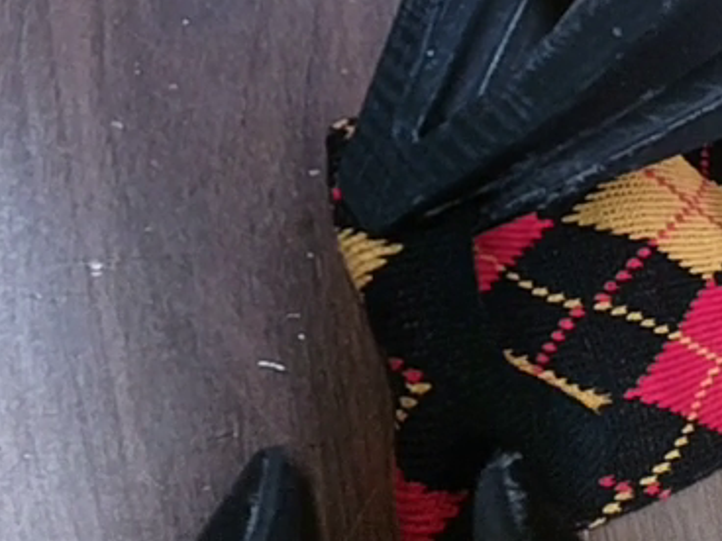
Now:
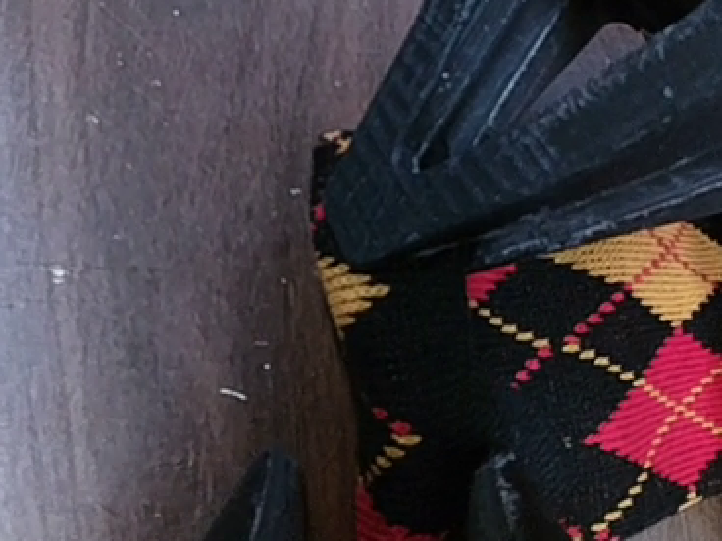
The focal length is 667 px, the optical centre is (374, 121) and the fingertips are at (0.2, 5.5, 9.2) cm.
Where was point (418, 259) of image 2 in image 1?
[427, 219]
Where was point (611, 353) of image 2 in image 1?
[643, 308]
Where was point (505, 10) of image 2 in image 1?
out of view
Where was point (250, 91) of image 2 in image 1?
[262, 85]
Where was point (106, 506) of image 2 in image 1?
[157, 483]
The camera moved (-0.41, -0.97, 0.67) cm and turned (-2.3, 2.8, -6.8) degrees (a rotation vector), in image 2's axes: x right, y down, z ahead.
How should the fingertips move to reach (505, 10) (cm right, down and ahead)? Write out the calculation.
In image 1: out of view, so can't triangulate
Estimated depth ≈ 9.3 cm
Right of the camera = (x - centre x) · depth / focal length = (505 - 374) · 9.3 / 667 = 1.8 cm
Down from the camera = (y - centre y) · depth / focal length = (10 - 121) · 9.3 / 667 = -1.5 cm
Offset = (right, down, depth) - fingertips = (1.8, -1.5, 9.3) - (0.2, 5.5, 9.2) = (1.6, -7.0, 0.1) cm
Between the fingers? no
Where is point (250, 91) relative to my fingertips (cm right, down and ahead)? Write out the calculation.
In image 1: (262, 85)
Lens distortion: small
Without the rotation = (262, 85) rotated by (2.3, -2.8, 6.8) degrees = (235, 43)
Parallax in y = 43 - 91 = -48 px
Pixels from centre = 43 - 121 = -78 px
Depth = (focal length · move down - pixels from centre · move ahead) / parallax = (667 · (-0.97) - (-78) · 0.67) / (-48) = (-646.99 - (-52.26)) / (-48) = -594.73 / (-48) = 12.4 cm
Right of the camera = (x - centre x) · depth / focal length = (250 - 374) · 12.4 / 667 = -2.3 cm
Down from the camera = (y - centre y) · depth / focal length = (91 - 121) · 12.4 / 667 = -0.6 cm
Offset = (right, down, depth) - fingertips = (-2.3, -0.6, 12.4) - (0.2, 5.5, 9.2) = (-2.5, -6.1, 3.2) cm
Between the fingers? no
